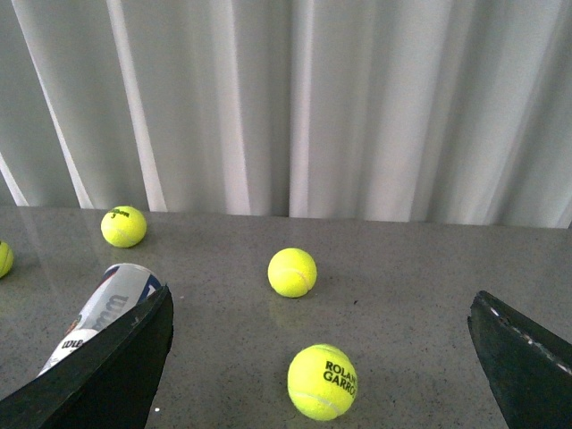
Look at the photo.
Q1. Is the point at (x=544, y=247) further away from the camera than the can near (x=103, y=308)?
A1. yes

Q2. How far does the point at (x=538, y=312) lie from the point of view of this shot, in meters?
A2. 0.486 m

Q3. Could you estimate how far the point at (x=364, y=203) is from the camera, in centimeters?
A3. 71.9 cm

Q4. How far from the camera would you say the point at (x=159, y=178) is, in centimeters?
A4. 67.5 cm

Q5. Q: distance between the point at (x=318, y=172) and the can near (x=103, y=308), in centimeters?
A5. 42.4 cm

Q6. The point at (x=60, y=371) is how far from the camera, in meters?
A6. 0.067 m

